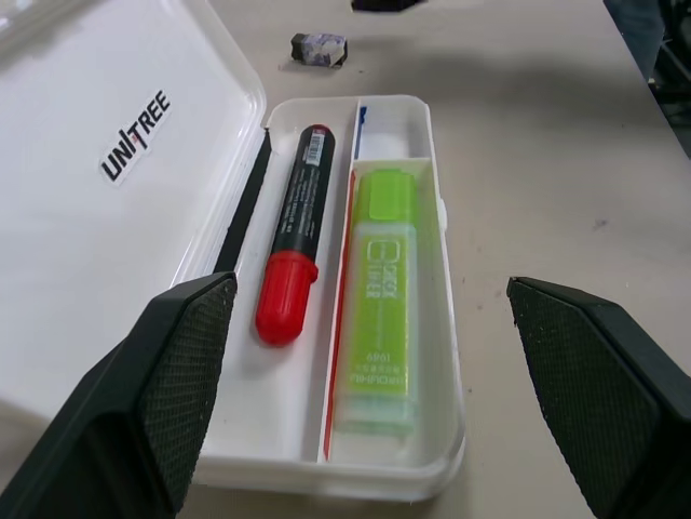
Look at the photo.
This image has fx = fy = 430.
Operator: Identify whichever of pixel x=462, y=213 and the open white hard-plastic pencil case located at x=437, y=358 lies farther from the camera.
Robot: pixel x=462, y=213
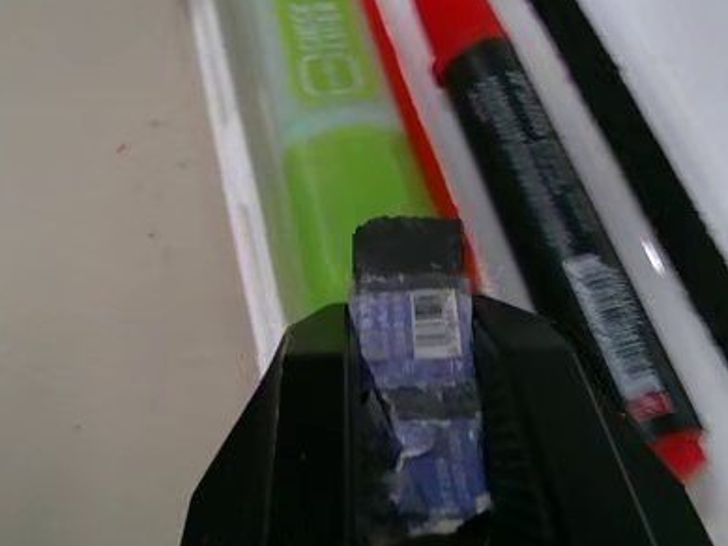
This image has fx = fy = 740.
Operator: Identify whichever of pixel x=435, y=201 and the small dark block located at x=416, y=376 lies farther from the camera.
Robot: pixel x=435, y=201
